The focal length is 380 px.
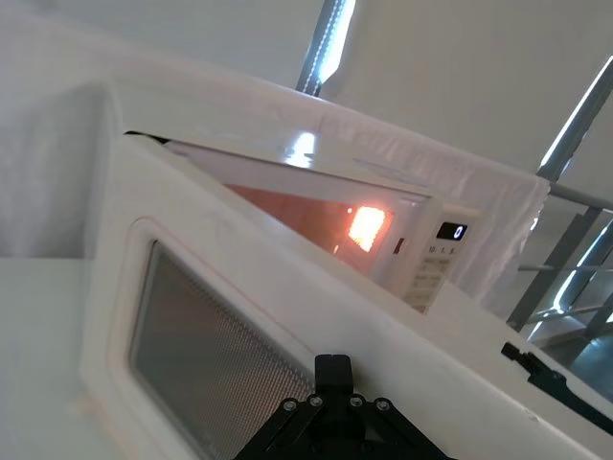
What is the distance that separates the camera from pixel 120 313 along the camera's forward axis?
29.4cm

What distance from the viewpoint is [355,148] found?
63.2 cm

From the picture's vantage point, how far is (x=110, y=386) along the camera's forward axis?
1.068ft

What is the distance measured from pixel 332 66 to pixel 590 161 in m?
1.66

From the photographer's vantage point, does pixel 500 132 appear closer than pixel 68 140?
No

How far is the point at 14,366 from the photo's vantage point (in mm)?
360

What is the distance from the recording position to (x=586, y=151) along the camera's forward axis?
71.59 inches

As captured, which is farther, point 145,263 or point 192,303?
point 145,263

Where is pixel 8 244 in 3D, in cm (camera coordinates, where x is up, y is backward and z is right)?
(-2.1, -54.0, -43.3)

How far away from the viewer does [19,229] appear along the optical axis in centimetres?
53.9

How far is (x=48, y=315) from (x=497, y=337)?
0.78 m

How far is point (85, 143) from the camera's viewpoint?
53.1 cm

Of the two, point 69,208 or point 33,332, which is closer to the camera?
point 33,332

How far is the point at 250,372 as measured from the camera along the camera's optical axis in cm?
21.5

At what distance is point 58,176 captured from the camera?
53.3 cm

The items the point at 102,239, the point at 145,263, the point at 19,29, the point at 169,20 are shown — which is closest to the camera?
the point at 145,263

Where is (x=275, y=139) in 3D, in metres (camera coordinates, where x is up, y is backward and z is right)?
(0.109, -0.454, -0.041)

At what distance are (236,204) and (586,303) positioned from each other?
350.6 centimetres

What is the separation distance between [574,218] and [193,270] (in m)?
2.04

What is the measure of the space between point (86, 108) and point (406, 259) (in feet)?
1.55

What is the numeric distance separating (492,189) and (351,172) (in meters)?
0.86

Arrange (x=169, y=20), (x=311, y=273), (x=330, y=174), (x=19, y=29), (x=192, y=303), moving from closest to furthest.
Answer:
1. (x=311, y=273)
2. (x=192, y=303)
3. (x=330, y=174)
4. (x=19, y=29)
5. (x=169, y=20)

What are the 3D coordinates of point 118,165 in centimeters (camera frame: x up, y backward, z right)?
(4.7, -27.3, -13.8)
